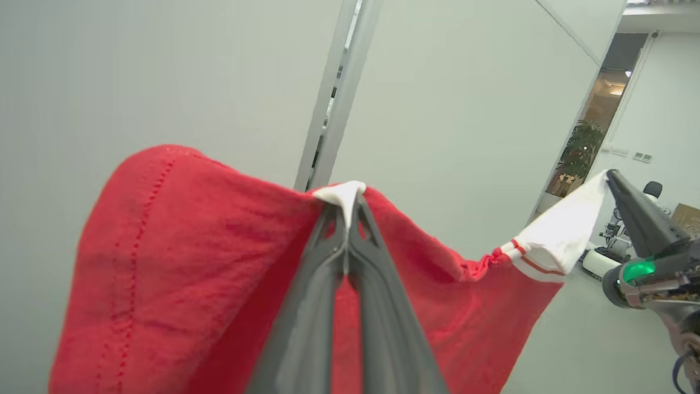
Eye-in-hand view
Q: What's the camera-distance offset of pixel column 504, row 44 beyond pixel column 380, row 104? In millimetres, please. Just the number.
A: 128
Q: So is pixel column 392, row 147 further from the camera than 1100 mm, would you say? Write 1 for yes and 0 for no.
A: 0
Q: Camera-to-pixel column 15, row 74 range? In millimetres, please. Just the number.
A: 309
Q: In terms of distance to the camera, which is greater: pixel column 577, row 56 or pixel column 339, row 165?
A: pixel column 577, row 56
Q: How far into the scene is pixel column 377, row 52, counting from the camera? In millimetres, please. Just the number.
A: 579
